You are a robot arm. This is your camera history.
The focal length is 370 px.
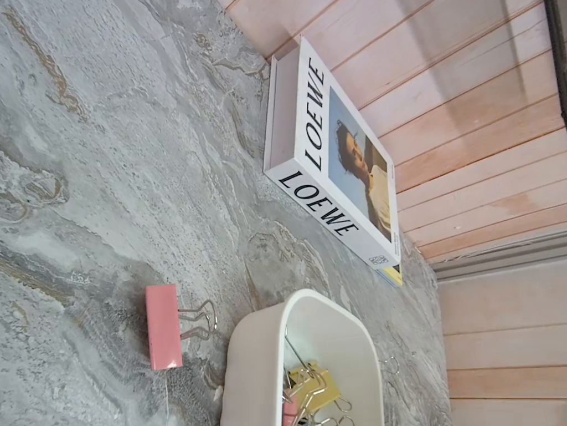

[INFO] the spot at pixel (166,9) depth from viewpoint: 34.9 cm.
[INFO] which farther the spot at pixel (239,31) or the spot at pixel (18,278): The spot at pixel (239,31).
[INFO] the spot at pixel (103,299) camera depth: 21.5 cm.
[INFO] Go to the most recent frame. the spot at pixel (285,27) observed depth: 48.8 cm.
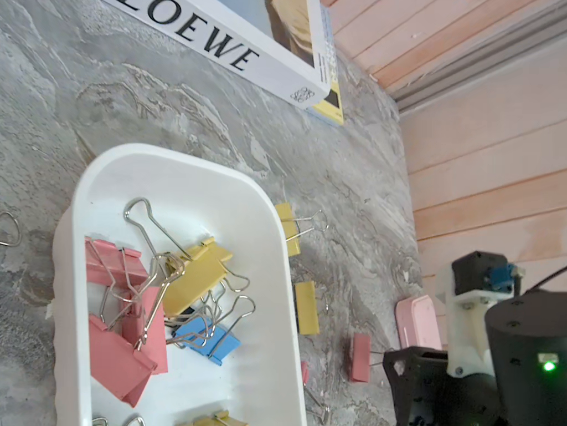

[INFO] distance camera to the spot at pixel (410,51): 68.9 cm.
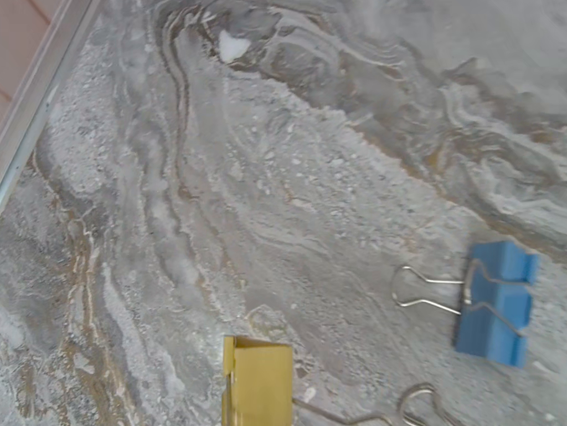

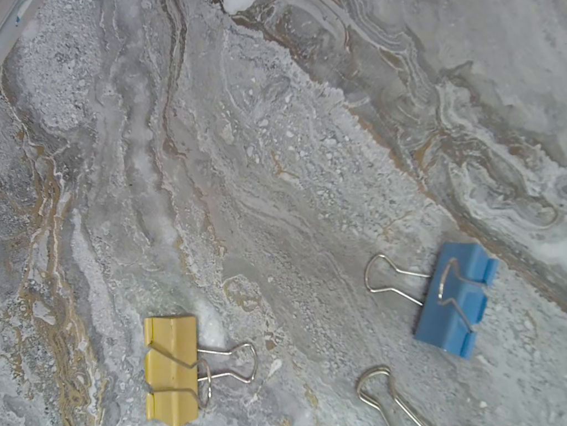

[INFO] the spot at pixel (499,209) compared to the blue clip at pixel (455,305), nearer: The blue clip at pixel (455,305).
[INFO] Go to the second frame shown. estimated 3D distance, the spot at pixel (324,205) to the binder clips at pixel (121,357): 32.3 cm.
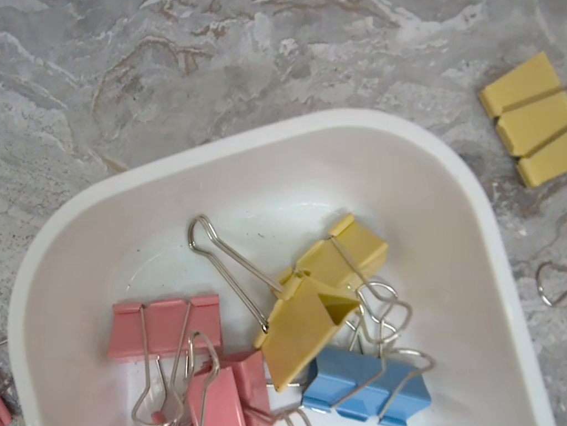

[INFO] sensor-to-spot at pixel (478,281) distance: 13.5 cm.
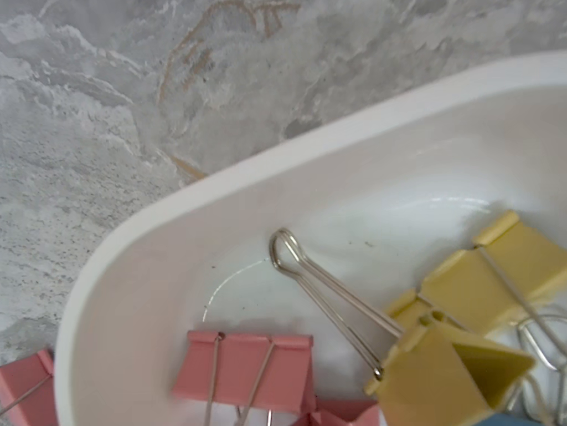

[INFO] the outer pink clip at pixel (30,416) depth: 13.6 cm.
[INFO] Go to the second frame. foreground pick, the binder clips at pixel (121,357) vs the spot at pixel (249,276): The binder clips at pixel (121,357).
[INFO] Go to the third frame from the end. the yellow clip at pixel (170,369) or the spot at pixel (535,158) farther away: The spot at pixel (535,158).
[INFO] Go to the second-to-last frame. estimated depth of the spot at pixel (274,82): 19.2 cm.
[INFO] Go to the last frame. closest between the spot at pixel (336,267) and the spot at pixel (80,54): The spot at pixel (336,267).
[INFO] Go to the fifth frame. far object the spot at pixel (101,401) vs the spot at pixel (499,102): The spot at pixel (499,102).
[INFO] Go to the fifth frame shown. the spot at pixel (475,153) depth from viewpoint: 20.0 cm.
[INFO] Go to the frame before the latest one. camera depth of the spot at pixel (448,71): 20.3 cm.
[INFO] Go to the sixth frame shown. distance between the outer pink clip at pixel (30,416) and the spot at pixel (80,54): 15.0 cm.
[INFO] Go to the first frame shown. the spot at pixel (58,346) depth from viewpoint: 18.5 cm.
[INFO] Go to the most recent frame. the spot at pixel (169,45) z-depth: 15.8 cm.
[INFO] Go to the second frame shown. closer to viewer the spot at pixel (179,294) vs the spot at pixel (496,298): The spot at pixel (179,294).
